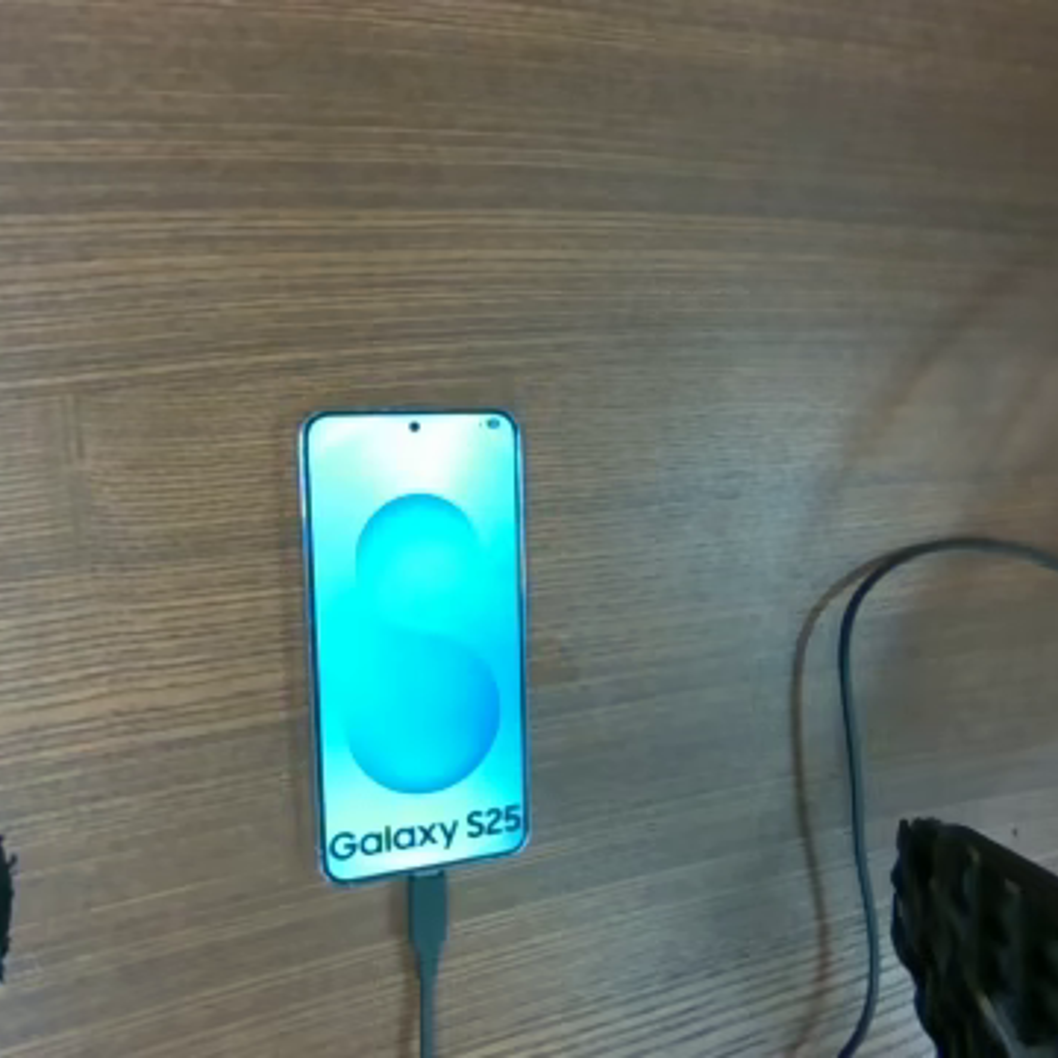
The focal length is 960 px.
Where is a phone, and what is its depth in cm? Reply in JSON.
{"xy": [412, 486], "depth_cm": 29.5}
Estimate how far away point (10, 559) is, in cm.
26.4
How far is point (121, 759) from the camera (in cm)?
27.7
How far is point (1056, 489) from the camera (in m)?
0.409
